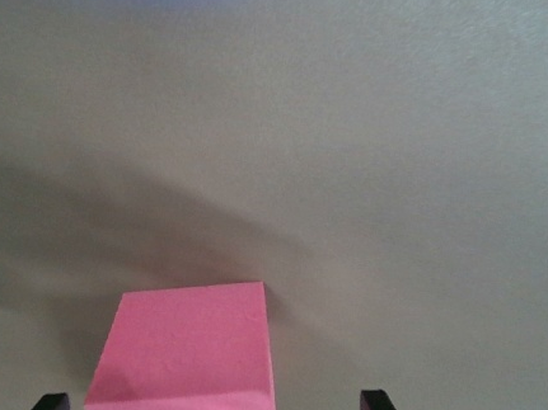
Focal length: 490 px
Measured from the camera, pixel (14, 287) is 19 centimeters away.
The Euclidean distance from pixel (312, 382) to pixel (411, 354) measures 5 centimeters.
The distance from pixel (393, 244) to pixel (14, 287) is 15 centimeters.
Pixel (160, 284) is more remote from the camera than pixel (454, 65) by 3 centimeters.
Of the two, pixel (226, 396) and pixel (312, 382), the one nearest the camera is pixel (226, 396).
